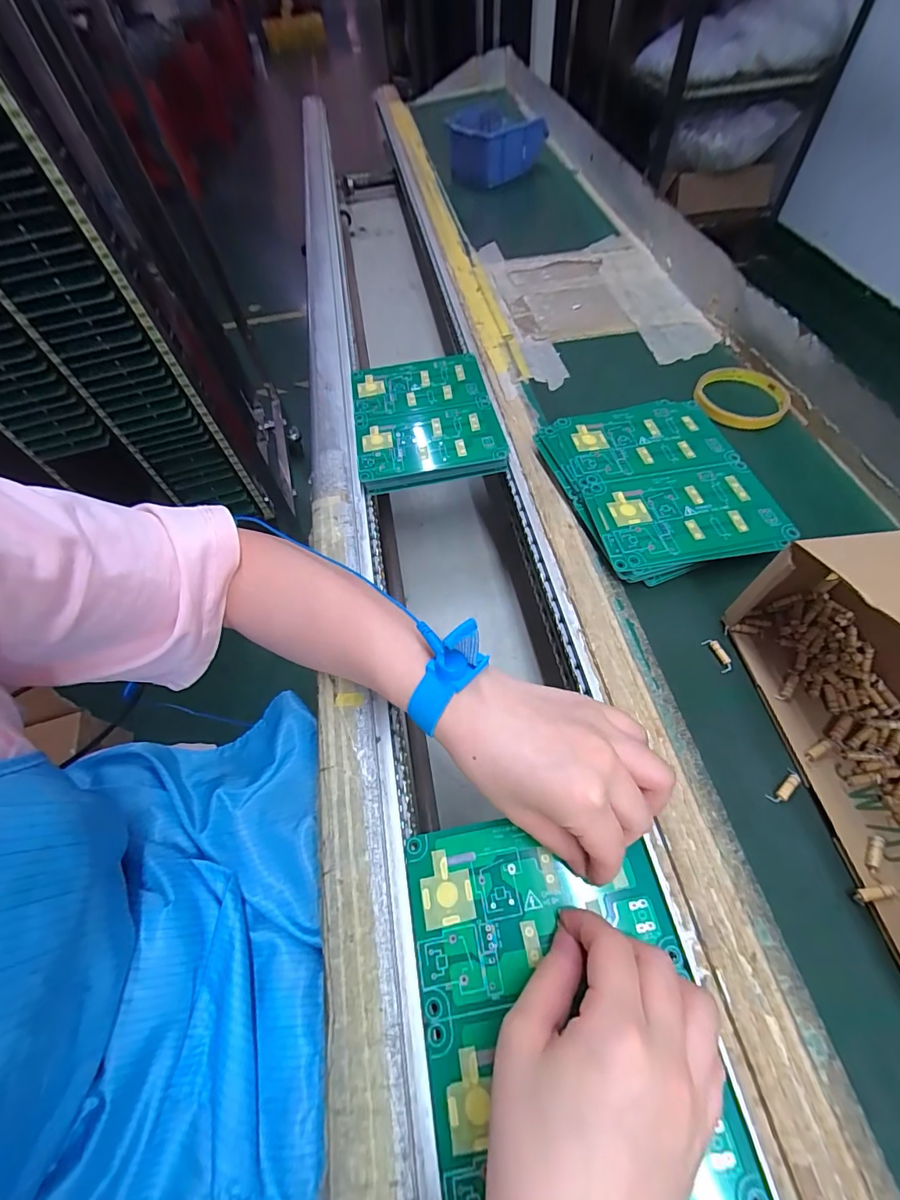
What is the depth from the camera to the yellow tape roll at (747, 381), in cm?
45.0
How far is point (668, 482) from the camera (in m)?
0.37
